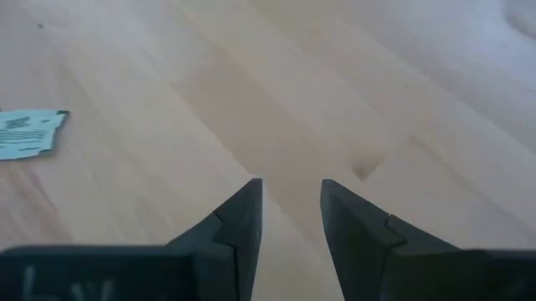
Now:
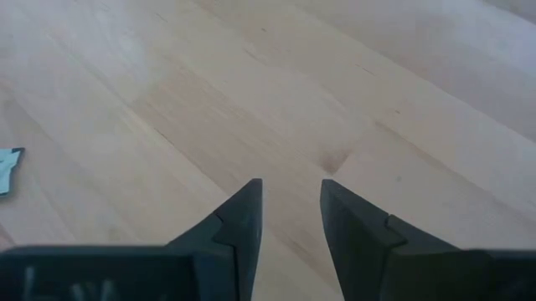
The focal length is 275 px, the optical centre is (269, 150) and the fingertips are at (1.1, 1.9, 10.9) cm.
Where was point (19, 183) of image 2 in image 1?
[61, 143]
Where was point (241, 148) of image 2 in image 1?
[276, 144]
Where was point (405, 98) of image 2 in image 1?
[440, 117]
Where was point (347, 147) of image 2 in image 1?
[380, 156]
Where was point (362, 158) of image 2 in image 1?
[393, 168]
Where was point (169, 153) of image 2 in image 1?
[207, 138]
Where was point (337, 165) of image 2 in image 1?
[368, 171]
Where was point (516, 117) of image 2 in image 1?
out of view
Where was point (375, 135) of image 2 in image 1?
[408, 148]
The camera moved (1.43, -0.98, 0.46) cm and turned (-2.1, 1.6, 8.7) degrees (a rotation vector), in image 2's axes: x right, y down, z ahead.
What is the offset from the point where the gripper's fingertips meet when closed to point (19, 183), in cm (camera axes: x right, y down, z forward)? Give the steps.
In image 1: (61, 143)
Lens distortion: small
Without the rotation = (61, 143) rotated by (2.1, -1.6, -8.7) degrees = (49, 166)
Shift in x = 49 - 19 = 30 px
Pixels from centre = 49 - 269 = -220 px
Depth = (focal length * move right - pixels from centre * move ahead) / shift = (275 * 1.43 - (-220) * 0.46) / 30 = (393.25 - (-101.2)) / 30 = 494.45 / 30 = 16.5 cm
Right of the camera: about -15.2 cm
Down from the camera: about 2.0 cm
From the fingertips = (right, down, depth) - fingertips = (-15.2, 2.0, 16.5) - (1.1, 1.9, 10.9) = (-16.3, 0.1, 5.6) cm
Would the fingertips close on that exact spot? no
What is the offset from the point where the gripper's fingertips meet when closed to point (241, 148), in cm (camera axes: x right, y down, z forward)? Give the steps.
In image 1: (276, 144)
Lens distortion: small
Without the rotation = (276, 144) rotated by (2.1, -1.6, -8.7) degrees = (267, 134)
Shift in x = 267 - 241 = 26 px
Pixels from centre = 267 - 269 = -2 px
Depth = (focal length * move right - pixels from centre * move ahead) / shift = (275 * 1.43 - (-2) * 0.46) / 26 = (393.25 - (-0.92)) / 26 = 394.17 / 26 = 15.2 cm
Right of the camera = (x - centre x) * depth / focal length = (241 - 269) * 15.2 / 275 = -1.5 cm
Down from the camera = (y - centre y) * depth / focal length = (148 - 150) * 15.2 / 275 = -0.1 cm
From the fingertips = (right, down, depth) - fingertips = (-1.5, -0.1, 15.2) - (1.1, 1.9, 10.9) = (-2.6, -2.0, 4.3) cm
Would the fingertips close on that exact spot? no
